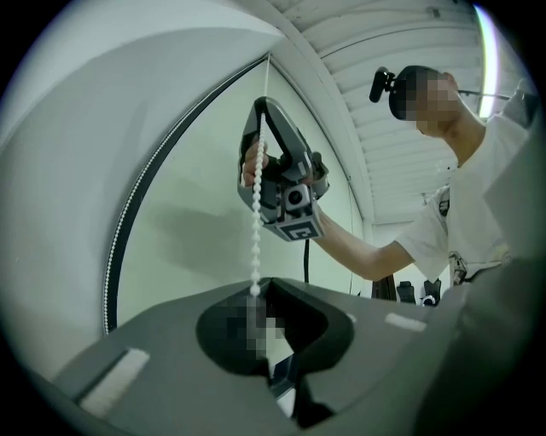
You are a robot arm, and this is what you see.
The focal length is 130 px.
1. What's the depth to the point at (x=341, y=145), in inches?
42.9 inches.
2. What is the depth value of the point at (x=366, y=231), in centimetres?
244.4 centimetres.
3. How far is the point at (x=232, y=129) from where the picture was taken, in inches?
11.6 inches.
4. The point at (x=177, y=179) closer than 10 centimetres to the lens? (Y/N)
N.
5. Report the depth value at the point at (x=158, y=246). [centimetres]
16.4 centimetres.
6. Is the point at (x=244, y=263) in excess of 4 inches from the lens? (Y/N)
Y.
